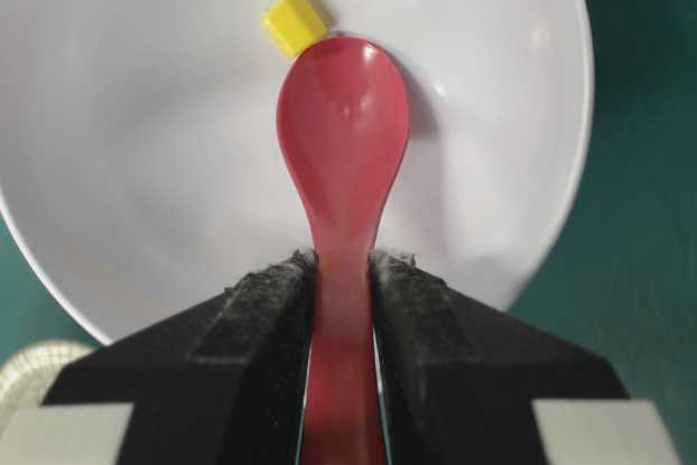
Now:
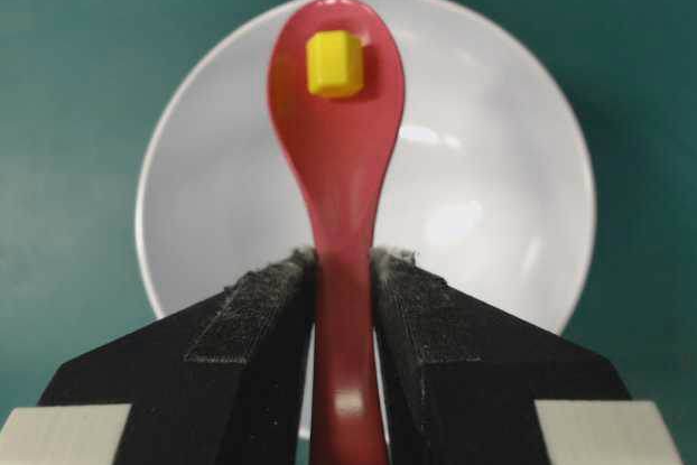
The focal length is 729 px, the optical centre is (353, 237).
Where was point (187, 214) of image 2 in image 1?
[63, 93]
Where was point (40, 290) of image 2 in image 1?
out of view
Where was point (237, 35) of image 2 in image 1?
out of view
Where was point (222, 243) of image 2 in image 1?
[117, 127]
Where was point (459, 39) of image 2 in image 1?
out of view
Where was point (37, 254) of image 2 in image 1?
out of view
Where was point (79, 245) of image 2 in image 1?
out of view
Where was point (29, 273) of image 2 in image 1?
out of view
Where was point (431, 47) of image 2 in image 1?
out of view
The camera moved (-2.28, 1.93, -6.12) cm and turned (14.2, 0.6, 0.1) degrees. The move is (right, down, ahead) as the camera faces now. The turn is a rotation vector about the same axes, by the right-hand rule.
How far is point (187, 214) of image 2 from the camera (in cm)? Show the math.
Match in image 1: (63, 93)
Lens distortion: small
Without the rotation = (63, 93) rotated by (-14.2, -0.6, -0.1) degrees = (59, 276)
Disparity in x = 59 - 187 = -128 px
Pixels from centre = 59 - 353 = -294 px
Depth = (focal length * move right - pixels from centre * move ahead) / disparity = (729 * (-2.28) - (-294) * (-6.12)) / (-128) = (-1662.12 - 1799.28) / (-128) = -3461.4 / (-128) = 27.0 cm
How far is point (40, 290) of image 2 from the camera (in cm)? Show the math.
Match in image 1: out of view, so can't triangulate
Depth: about 33.1 cm
